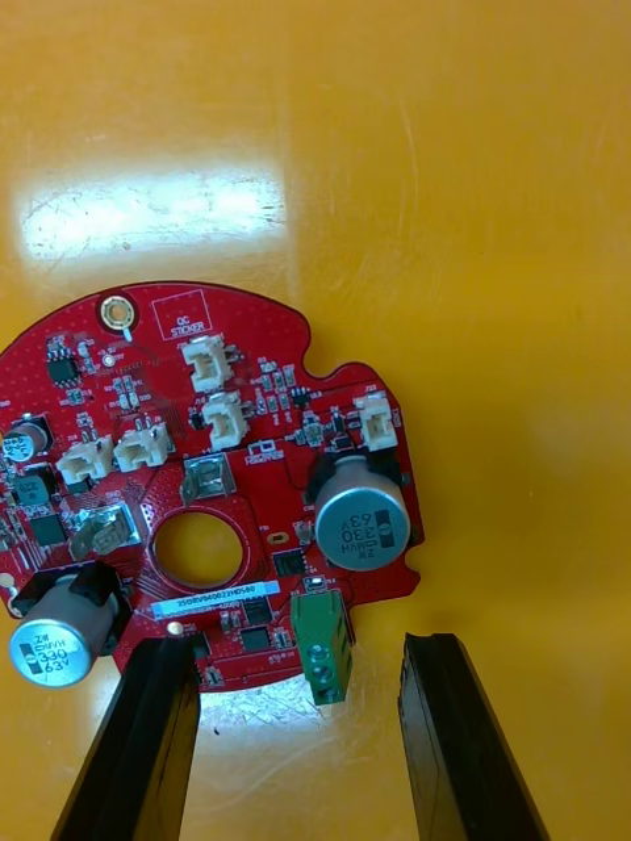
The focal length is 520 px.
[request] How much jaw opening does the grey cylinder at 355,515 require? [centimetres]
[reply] approx. 1.6 centimetres
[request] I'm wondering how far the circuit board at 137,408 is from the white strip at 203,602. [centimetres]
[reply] approx. 4.4 centimetres
